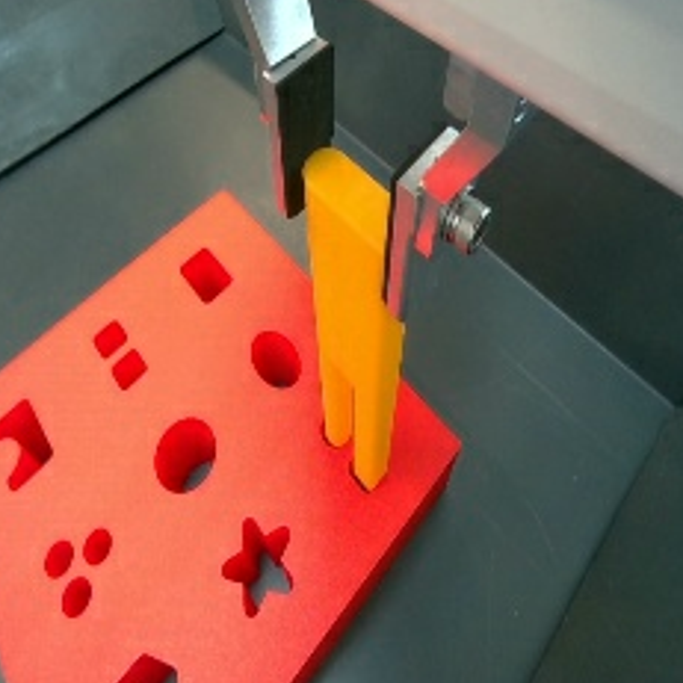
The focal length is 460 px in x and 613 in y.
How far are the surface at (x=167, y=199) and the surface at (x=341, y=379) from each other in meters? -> 0.287 meters
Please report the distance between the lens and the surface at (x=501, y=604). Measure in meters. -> 0.278 meters
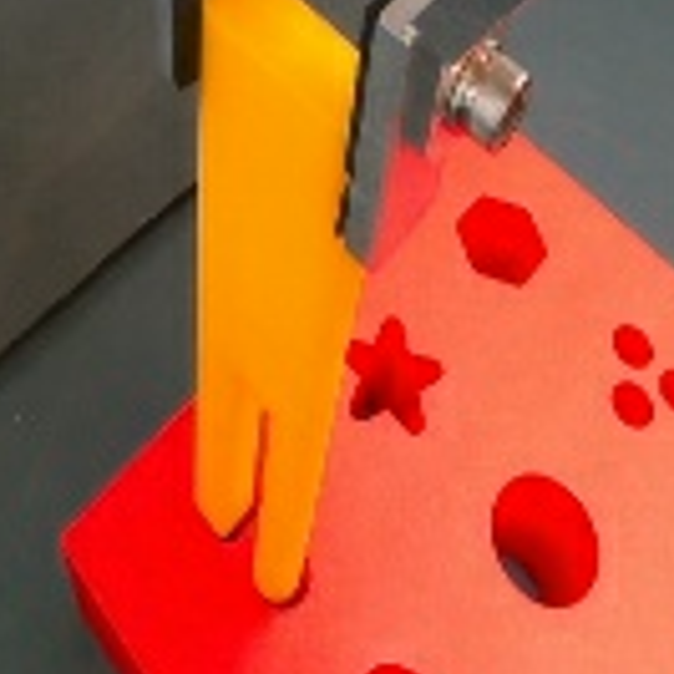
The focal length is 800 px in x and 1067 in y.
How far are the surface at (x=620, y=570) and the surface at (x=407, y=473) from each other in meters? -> 0.072 meters
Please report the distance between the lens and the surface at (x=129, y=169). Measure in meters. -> 0.346 meters
